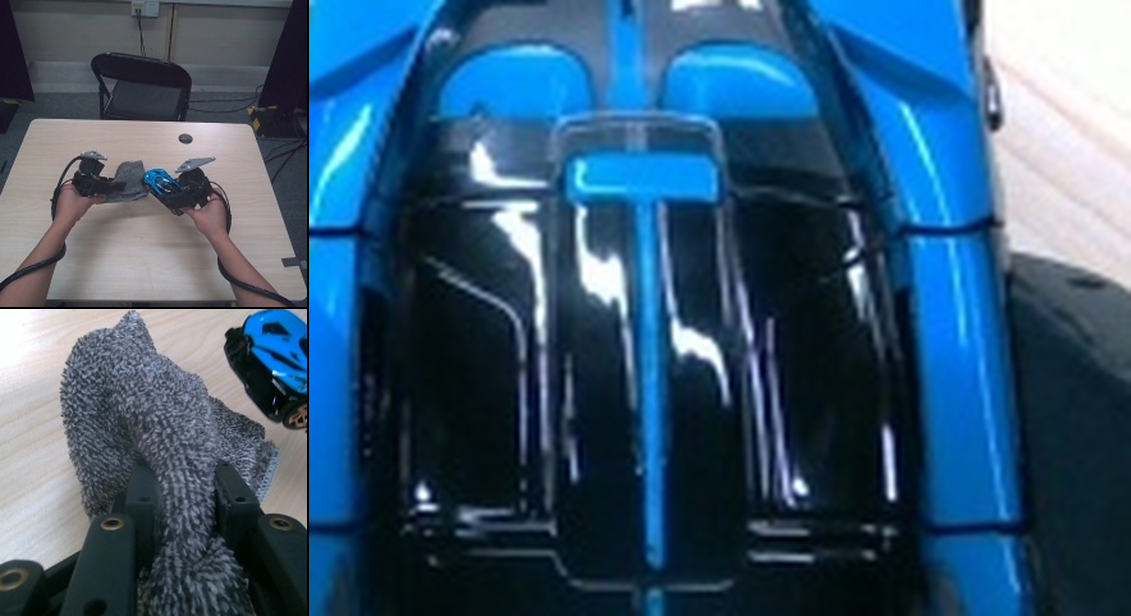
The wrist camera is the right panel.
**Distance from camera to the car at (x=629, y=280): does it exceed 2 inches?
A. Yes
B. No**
A. Yes

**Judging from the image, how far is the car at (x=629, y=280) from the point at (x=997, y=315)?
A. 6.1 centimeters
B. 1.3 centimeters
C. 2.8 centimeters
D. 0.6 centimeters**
C. 2.8 centimeters

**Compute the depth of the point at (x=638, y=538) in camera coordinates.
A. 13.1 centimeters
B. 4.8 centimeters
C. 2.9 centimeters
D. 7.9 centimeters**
D. 7.9 centimeters

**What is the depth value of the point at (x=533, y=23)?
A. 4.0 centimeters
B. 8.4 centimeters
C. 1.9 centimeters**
B. 8.4 centimeters

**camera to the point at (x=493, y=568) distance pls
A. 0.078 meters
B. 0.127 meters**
A. 0.078 meters

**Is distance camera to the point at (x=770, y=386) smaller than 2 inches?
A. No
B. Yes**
A. No

